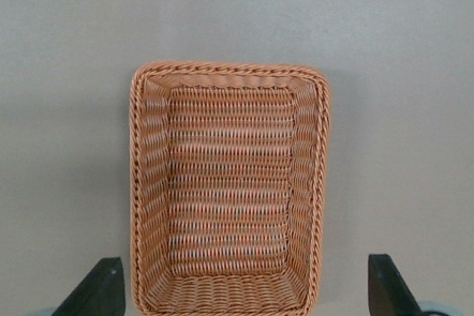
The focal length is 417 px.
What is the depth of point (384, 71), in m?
0.574
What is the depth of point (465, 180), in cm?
60.1
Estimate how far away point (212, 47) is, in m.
0.557
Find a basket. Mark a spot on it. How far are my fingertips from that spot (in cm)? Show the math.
Where the fingertips would meet: pixel (246, 263), depth ≈ 16.4 cm
Basket: pixel (230, 192), depth ≈ 58.1 cm
Forward = object depth - fingertip depth = 58.1 - 16.4 = 41.7 cm
Right of the fingertips ≈ -5.1 cm
Down from the fingertips ≈ 5.3 cm
Distance = √(forward² + right² + down²) = √(41.7² + (-5.1)² + 5.3²) = 42.3 cm
